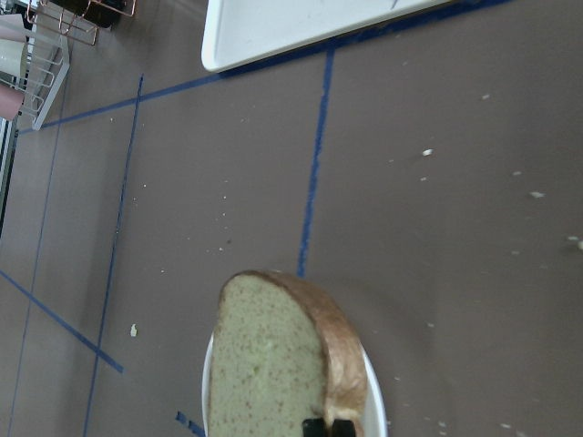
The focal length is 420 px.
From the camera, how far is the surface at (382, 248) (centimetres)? About 31.7 centimetres.
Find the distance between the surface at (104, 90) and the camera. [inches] About 30.7 inches.
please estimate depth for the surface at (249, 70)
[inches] About 18.4 inches.
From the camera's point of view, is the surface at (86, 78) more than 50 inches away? Nope.
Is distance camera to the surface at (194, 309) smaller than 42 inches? Yep.
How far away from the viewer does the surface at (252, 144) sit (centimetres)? About 44.6 centimetres.
